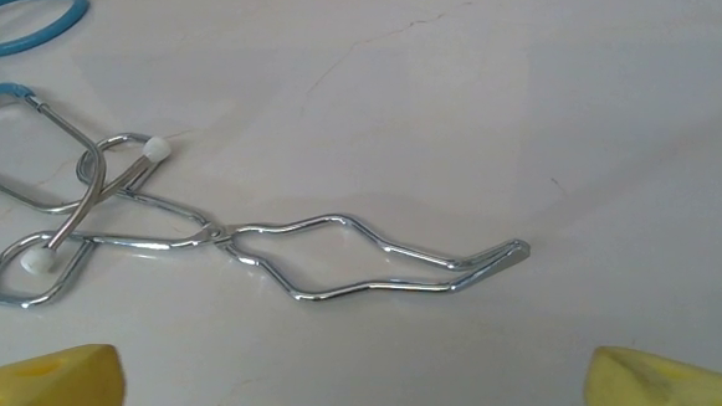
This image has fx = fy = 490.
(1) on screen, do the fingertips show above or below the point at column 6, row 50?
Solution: below
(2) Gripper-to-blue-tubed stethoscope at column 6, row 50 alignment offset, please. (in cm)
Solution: 25.5 cm left, 0.9 cm up
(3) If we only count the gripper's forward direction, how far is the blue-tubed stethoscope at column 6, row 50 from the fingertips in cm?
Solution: 29.4 cm
